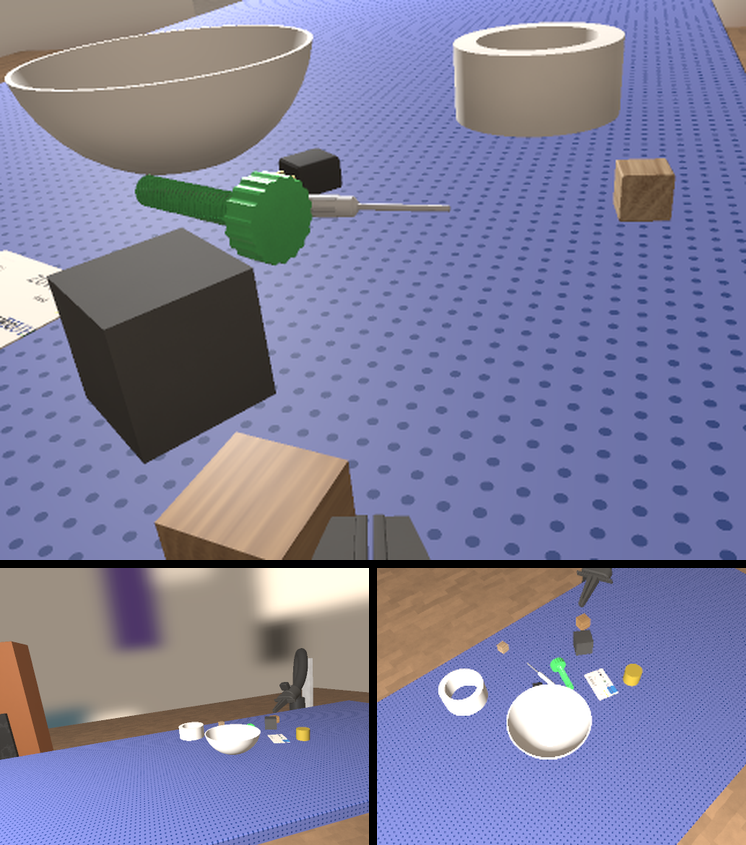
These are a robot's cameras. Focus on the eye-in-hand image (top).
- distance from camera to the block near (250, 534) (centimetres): 14.4
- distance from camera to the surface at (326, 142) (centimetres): 46.7
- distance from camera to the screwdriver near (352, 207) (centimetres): 34.9
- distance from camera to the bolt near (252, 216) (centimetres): 29.5
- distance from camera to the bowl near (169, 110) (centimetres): 37.6
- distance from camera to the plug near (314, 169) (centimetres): 37.6
